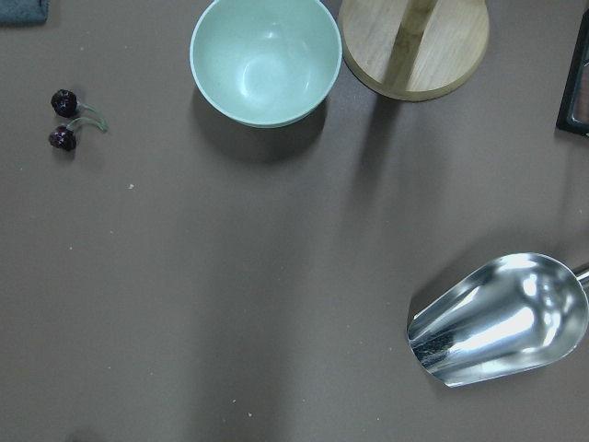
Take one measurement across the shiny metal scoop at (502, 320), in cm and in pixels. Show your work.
True size ≈ 10.0 cm
Edges: (488, 262), (515, 372)
Size in pixels = sqrt((515 - 488)^2 + (372 - 262)^2) = 113 px
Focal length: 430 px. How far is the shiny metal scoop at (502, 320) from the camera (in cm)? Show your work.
Distance from the camera = focal length * true size / size in pixels = 430 * 10.0 / 113 = 38.1 cm
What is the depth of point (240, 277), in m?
0.41
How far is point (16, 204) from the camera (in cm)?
42.4
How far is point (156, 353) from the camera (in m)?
0.40
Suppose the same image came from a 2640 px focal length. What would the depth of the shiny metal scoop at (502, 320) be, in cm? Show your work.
Distance from the camera = focal length * true size / size in pixels = 2640 * 10.0 / 113 = 233.6 cm
